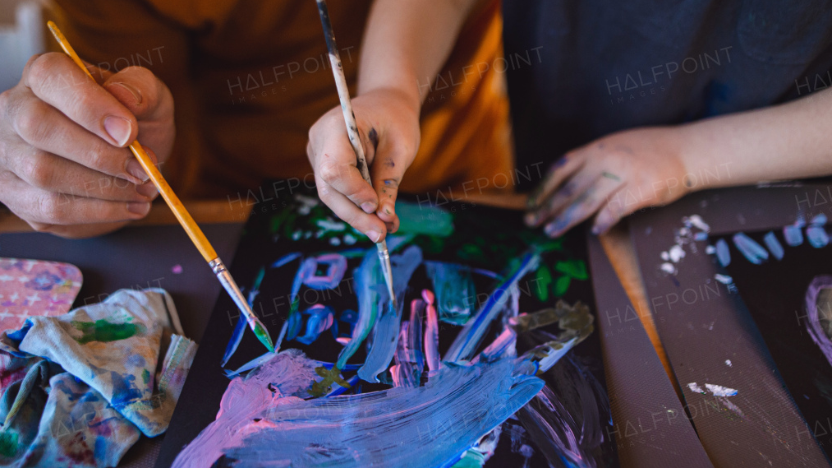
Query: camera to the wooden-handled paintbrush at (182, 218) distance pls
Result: Depth: 30.5 cm.
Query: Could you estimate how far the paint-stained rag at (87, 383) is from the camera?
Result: Maybe 28.5 cm.
